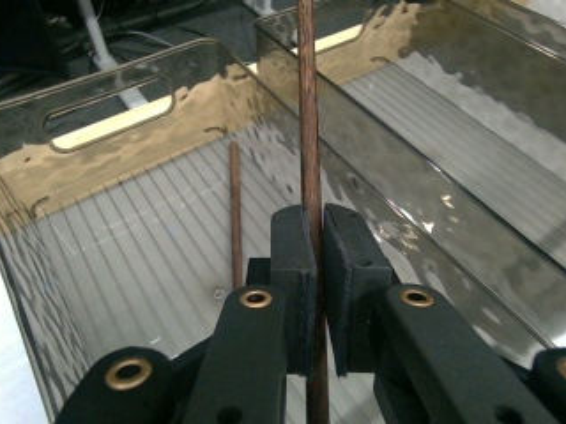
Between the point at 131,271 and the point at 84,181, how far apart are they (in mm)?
80

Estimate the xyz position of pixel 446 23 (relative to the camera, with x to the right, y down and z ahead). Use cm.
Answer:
(14.1, -16.3, 33.1)

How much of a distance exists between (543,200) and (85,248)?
1.039 ft

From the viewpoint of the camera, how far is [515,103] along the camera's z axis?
0.994ft

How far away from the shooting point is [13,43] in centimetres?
116.1

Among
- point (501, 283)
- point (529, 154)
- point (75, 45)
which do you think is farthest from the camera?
point (75, 45)

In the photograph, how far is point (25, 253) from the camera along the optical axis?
187 mm

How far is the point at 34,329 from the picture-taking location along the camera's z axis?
0.138 metres

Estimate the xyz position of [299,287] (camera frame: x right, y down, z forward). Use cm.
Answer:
(0.3, 1.5, 7.9)

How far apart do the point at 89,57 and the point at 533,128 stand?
1.598m

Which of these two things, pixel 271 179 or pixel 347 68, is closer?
pixel 271 179

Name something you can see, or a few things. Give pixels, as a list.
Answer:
- brown chopstick (306, 106)

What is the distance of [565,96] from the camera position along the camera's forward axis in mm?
277

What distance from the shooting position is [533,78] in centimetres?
29.0

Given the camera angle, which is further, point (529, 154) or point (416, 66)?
point (416, 66)

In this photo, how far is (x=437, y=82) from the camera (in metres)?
0.345

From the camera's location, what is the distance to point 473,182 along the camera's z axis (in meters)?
0.286
